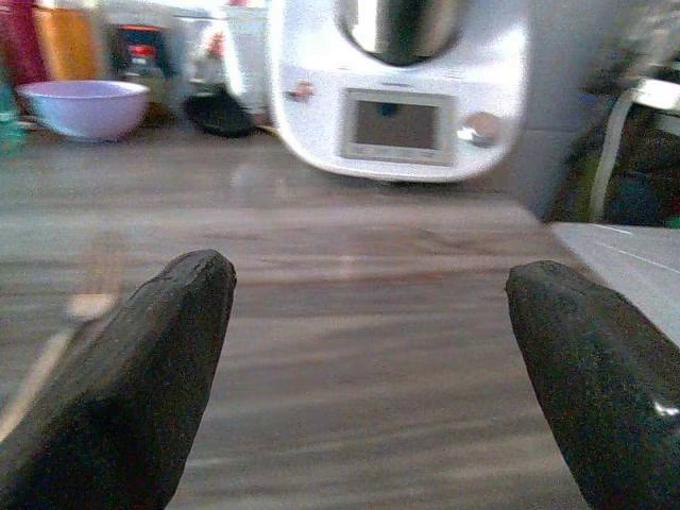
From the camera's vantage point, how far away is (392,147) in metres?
0.449

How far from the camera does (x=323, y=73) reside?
0.468 m

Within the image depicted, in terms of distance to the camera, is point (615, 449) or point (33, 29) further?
point (33, 29)

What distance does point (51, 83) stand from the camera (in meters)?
0.561

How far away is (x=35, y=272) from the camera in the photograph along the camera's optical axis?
28.1 cm

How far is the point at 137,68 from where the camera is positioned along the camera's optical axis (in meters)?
0.607

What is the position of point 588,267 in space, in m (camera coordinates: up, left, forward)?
(-0.014, -0.202, 0.350)

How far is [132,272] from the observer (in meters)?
0.288

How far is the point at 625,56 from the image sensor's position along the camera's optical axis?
0.564 meters

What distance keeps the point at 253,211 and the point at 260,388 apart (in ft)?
0.702

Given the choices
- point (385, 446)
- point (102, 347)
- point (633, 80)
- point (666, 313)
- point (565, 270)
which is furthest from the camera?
point (633, 80)

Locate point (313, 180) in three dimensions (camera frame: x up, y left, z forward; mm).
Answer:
(78, 28, 476)

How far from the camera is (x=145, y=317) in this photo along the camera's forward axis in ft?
0.227

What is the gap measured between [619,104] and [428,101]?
0.233 meters

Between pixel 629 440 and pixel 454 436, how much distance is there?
14.0 cm

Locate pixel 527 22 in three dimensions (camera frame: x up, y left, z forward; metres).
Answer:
(0.256, -0.211, 0.481)

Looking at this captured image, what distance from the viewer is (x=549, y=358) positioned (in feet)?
0.269

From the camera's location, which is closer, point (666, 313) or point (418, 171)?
point (666, 313)

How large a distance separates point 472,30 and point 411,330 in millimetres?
389

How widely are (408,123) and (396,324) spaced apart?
0.268 metres

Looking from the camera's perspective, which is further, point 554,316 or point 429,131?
point 429,131

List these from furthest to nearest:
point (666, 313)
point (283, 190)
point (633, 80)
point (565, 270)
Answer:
1. point (633, 80)
2. point (283, 190)
3. point (666, 313)
4. point (565, 270)

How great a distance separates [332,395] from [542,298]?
0.142 metres
